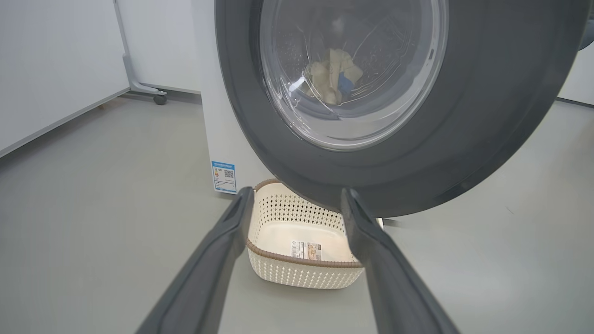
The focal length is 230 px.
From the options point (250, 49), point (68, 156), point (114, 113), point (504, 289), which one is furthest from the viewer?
point (114, 113)

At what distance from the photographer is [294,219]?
0.627m

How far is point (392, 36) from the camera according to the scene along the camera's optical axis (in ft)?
1.327

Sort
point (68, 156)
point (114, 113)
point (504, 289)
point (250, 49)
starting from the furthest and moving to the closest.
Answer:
point (114, 113)
point (68, 156)
point (504, 289)
point (250, 49)

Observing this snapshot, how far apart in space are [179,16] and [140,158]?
62.5cm

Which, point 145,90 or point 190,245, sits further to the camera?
point 145,90

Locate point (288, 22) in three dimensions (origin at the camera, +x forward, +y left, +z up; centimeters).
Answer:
(42.4, 1.6, 27.2)

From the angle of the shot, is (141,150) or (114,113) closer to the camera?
(141,150)

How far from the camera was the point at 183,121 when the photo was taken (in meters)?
1.073

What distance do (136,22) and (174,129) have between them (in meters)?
0.519

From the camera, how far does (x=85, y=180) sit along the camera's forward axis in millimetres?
702

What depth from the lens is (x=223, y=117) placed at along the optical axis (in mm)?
521

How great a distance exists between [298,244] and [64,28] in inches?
44.48

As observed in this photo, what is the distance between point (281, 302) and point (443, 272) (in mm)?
414

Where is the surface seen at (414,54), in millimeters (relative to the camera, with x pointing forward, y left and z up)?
(398, -212, 197)

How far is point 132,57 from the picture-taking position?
107.8 cm

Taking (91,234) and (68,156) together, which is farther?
(68,156)

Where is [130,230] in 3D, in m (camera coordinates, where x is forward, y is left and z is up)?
(0.573, 0.435, -0.174)

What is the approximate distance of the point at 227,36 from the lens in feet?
1.296

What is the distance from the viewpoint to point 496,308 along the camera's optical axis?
0.497 m

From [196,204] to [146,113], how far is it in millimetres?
747

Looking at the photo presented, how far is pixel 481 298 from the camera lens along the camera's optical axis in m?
0.515

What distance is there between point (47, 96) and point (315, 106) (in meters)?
1.001
